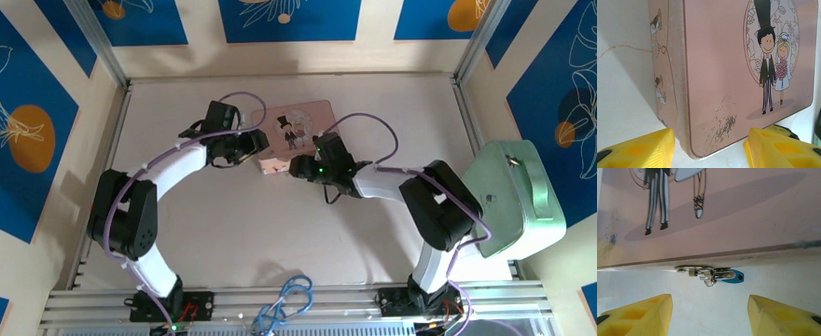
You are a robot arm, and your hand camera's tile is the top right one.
Q1. Please compute the straight-line distance between the flat pink metal box seen at (716, 70) and the spot at (738, 139). I need it in centimetres. Spell it out.
A1. Seven centimetres

Q2. Given the flat pink metal box seen at (716, 70) and the spot at (627, 82), return the one farther from the camera.
A2. The spot at (627, 82)

Q3. Compute the depth of the spot at (744, 53) in camera coordinates. I need it in centimetres. Spell it out.
A3. Twelve centimetres

Q4. What's the camera depth reading for the spot at (687, 97) in centimetres? Spell it out.
A4. Ten centimetres

Q5. What distance is the spot at (689, 117) from the camera at in centimetres? Spell it out.
A5. Ten centimetres

Q6. Quick sanity check: the spot at (639, 61) more than 33 centimetres out from the camera?
A6. No

Q7. The spot at (810, 94) is how far from the camera in centimetres? Spell it out.
A7. Twenty-three centimetres

